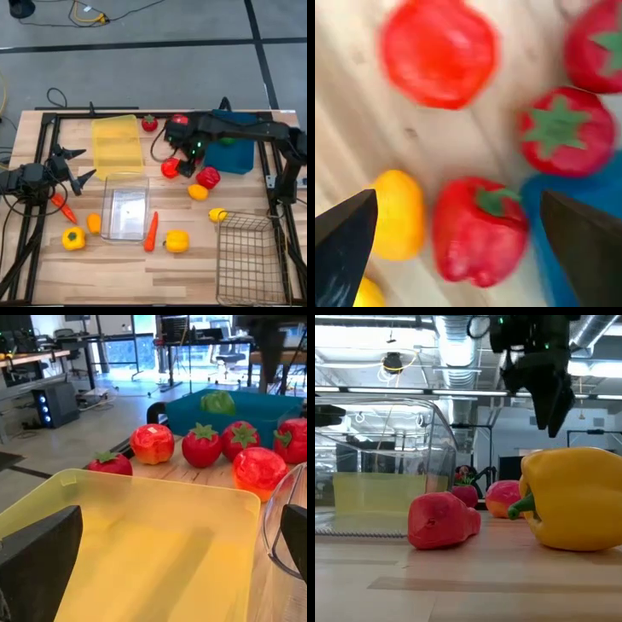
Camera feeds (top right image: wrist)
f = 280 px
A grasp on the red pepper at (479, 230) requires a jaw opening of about seven centimetres.
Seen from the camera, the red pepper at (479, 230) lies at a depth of twenty centimetres.
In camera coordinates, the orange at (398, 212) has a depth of twenty-two centimetres.
